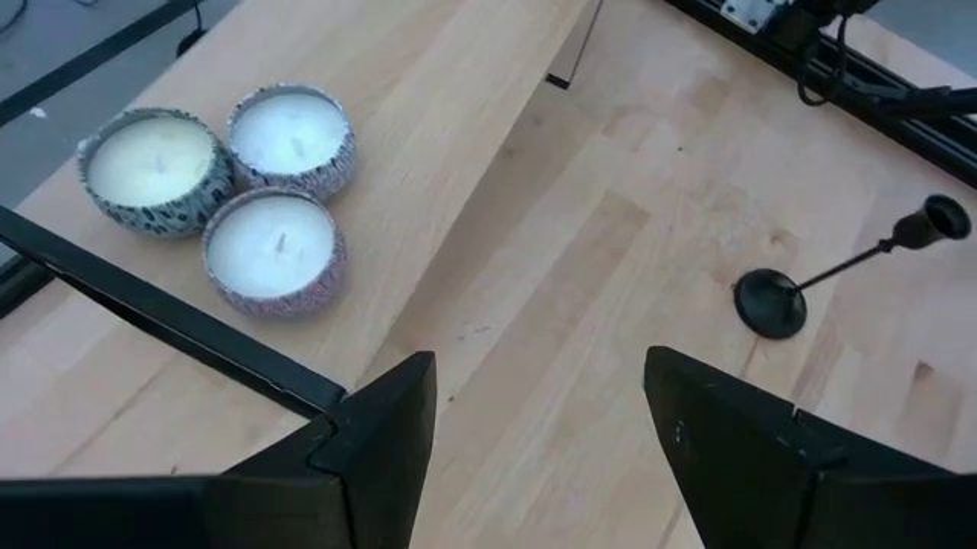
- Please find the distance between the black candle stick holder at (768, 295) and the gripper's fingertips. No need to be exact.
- About 0.42 m
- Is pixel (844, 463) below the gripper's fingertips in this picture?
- Yes
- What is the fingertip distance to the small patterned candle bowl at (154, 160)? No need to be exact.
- About 0.23 m
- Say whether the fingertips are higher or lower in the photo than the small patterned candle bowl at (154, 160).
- Lower
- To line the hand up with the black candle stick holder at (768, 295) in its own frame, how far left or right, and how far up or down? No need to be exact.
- Right 0.24 m; down 0.11 m
